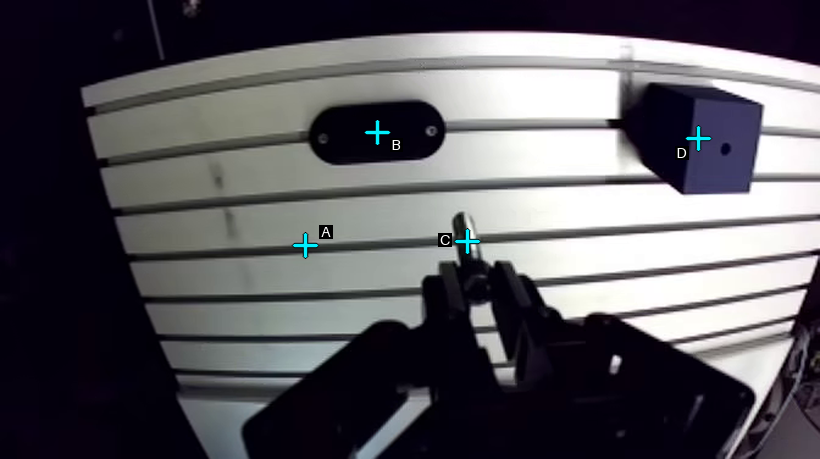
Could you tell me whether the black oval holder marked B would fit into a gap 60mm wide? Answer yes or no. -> Yes.
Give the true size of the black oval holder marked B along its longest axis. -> About 105mm.
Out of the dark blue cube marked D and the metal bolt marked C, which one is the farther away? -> The dark blue cube.
